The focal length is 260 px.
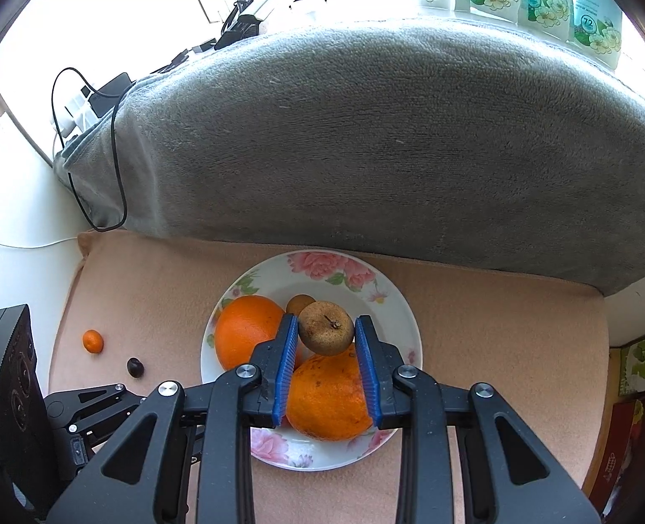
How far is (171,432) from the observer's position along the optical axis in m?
0.05

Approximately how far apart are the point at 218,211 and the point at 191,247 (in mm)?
135

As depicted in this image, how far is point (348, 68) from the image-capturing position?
8.3 centimetres

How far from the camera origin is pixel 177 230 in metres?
0.24

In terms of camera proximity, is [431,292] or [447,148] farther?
[431,292]

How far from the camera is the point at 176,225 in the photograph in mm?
224

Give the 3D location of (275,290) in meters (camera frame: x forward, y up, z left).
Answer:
(0.226, -0.025, 0.041)

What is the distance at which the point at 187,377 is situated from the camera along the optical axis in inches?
8.84

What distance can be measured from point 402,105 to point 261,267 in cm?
17.6

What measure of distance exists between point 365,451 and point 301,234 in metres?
0.18

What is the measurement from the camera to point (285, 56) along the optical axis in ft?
0.28

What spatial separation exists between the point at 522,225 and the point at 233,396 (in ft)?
0.57

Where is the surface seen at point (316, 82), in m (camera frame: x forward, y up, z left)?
(0.090, 0.076, 0.003)

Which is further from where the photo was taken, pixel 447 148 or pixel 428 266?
pixel 428 266

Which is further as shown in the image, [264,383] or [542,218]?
[542,218]

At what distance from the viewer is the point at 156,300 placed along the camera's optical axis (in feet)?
0.92

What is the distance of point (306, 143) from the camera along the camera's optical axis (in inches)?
4.84

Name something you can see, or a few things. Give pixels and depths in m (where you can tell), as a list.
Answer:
- black cable [115,160]
- grey blanket [364,138]: 0.112 m
- oranges [246,332]: 0.164 m
- smaller brown fruit [299,304]
- small orange fruit [92,341]
